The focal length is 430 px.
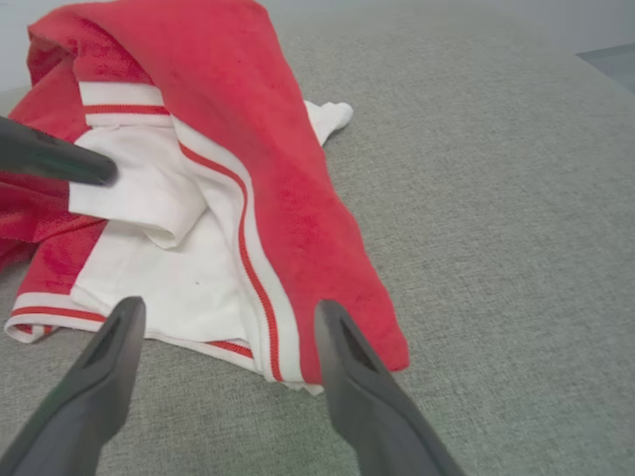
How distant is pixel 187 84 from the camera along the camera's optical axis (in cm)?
14.8

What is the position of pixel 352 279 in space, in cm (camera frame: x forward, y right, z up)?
(14.8, 1.1, -1.4)

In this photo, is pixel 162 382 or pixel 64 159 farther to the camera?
pixel 162 382

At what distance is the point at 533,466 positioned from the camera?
157mm

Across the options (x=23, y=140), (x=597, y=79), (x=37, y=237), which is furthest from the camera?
(x=597, y=79)

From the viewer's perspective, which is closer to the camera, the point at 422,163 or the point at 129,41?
the point at 129,41

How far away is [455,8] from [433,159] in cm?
22.6

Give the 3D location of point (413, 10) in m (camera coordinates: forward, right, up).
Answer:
(0.401, 0.082, 0.199)

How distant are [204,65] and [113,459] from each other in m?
0.147

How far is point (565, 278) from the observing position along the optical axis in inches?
8.02

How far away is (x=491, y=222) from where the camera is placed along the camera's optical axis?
222 millimetres

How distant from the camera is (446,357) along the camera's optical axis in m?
0.178

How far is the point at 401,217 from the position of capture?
0.222m

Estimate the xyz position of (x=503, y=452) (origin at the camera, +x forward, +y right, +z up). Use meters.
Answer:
(0.159, 0.061, -0.072)

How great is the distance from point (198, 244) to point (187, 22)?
3.44 inches

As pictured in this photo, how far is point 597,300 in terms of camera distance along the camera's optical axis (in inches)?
7.79

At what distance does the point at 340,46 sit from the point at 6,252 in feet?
0.926

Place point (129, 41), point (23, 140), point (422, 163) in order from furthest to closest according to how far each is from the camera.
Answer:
point (422, 163), point (129, 41), point (23, 140)

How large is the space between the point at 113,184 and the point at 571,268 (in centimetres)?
19.6

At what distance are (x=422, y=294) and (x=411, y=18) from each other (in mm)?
286

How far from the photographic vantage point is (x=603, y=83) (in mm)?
309

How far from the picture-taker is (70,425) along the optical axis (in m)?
0.065

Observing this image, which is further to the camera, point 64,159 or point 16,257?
point 16,257
